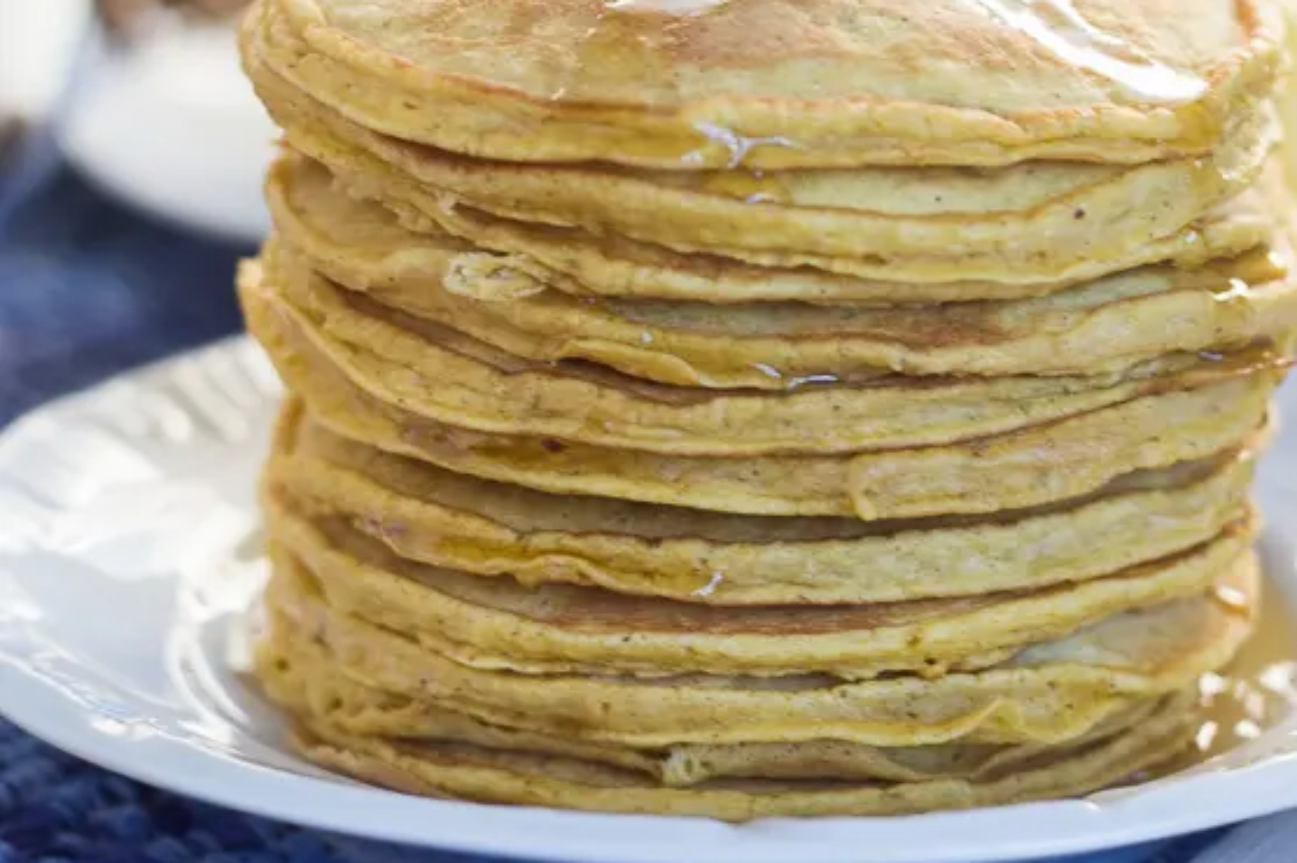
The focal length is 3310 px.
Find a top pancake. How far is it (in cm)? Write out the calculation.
Location: (773, 40)
Edge pixels: (248, 26), (1277, 54)
Size in the image = sqrt((1277 - 248)^2 + (54 - 26)^2) = 1029 px
Physical size ≈ 10.9 cm
Depth = focal length * physical size / size in the image = 3310 * 10.9 / 1029 = 35.1 cm
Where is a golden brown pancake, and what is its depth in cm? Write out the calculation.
Location: (789, 325)
Edge pixels: (285, 241), (1284, 325)
Size in the image = sqrt((1284 - 285)^2 + (325 - 241)^2) = 1003 px
Physical size ≈ 10.5 cm
Depth = focal length * physical size / size in the image = 3310 * 10.5 / 1003 = 34.7 cm
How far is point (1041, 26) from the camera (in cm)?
35.7
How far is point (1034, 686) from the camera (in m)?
0.358
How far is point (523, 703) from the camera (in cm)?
35.0
